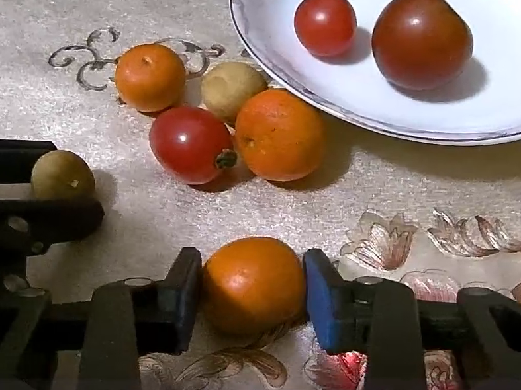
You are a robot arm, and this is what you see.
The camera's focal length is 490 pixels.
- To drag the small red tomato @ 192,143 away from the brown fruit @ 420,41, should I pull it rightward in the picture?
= no
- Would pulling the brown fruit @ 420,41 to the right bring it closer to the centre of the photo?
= no
